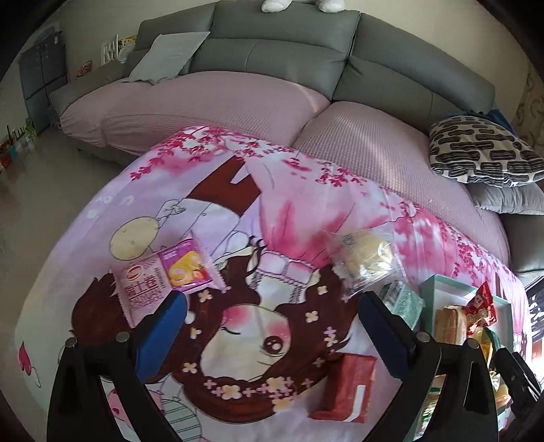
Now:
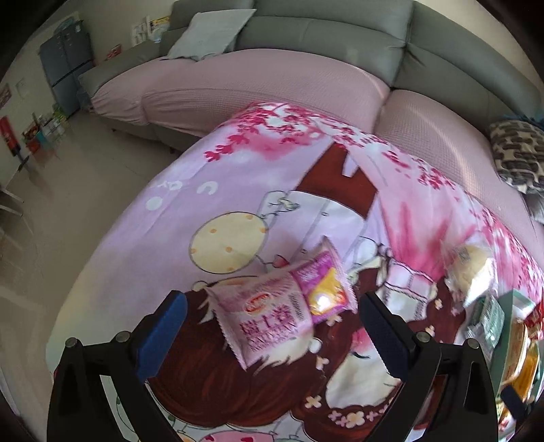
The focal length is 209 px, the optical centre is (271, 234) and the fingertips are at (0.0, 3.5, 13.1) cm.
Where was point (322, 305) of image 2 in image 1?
[180, 278]
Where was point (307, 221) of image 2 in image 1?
[189, 220]
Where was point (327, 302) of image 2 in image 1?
[185, 276]
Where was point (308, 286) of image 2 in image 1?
[168, 262]
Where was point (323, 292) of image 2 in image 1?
[181, 268]
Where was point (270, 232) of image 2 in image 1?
[160, 229]
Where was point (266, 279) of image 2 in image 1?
[143, 258]
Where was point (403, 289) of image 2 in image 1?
[276, 275]
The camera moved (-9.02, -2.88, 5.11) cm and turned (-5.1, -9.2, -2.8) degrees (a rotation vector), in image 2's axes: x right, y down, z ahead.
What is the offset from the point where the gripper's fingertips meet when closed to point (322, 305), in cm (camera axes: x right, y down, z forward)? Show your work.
In image 1: (180, 278)
Lens distortion: too large to triangulate
Estimated depth: about 13.6 cm
Right of the camera: about 3.6 cm
Down from the camera: about 4.9 cm
Offset = (right, down, depth) - fingertips = (3.6, 4.9, 13.6) - (0.0, 3.5, 13.1) = (3.6, 1.4, 0.5) cm
Between the fingers? maybe
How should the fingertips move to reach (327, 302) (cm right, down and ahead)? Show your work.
In image 1: (185, 276)
Lens distortion: too large to triangulate
Estimated depth: about 13.8 cm
Right of the camera: about 4.0 cm
Down from the camera: about 4.8 cm
Offset = (right, down, depth) - fingertips = (4.0, 4.8, 13.8) - (0.0, 3.5, 13.1) = (4.0, 1.3, 0.7) cm
Between the fingers? maybe
